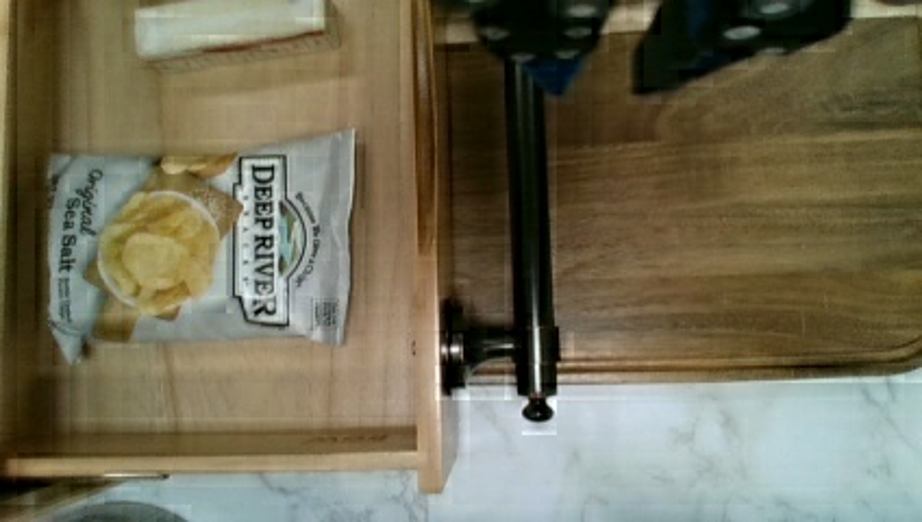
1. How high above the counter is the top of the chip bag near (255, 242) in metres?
Approximately 0.073 m.
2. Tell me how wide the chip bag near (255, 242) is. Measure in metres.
Approximately 0.105 m.
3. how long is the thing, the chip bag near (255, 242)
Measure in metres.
Approximately 0.166 m.
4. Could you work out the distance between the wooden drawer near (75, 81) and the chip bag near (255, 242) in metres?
Approximately 0.174 m.
